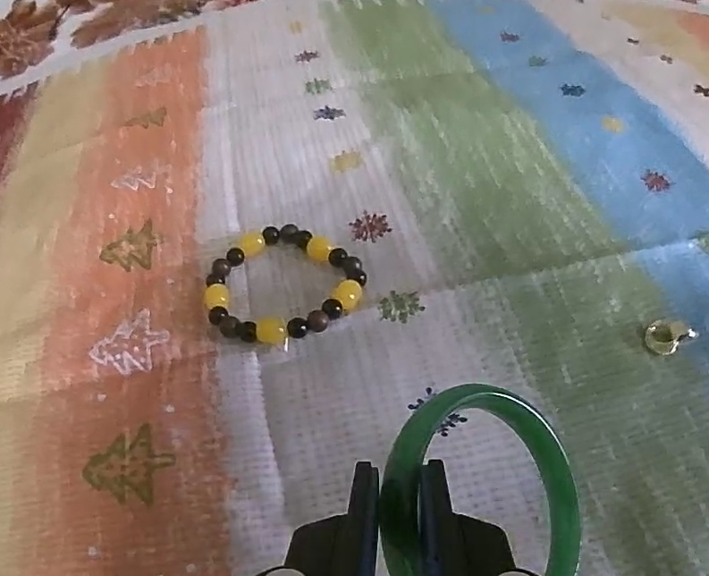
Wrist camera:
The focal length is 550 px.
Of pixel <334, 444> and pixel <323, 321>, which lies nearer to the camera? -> Pixel <334, 444>
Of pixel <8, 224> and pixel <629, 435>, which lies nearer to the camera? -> Pixel <629, 435>
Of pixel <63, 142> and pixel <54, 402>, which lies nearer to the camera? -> Pixel <54, 402>
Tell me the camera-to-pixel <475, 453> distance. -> 20.9 centimeters
